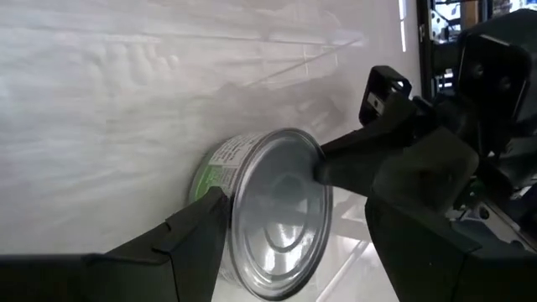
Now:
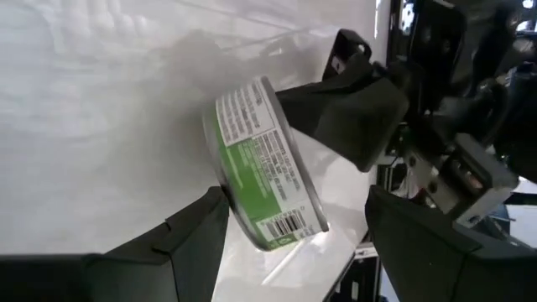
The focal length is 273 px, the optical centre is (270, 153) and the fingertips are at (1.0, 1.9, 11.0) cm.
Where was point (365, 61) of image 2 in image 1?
[405, 99]
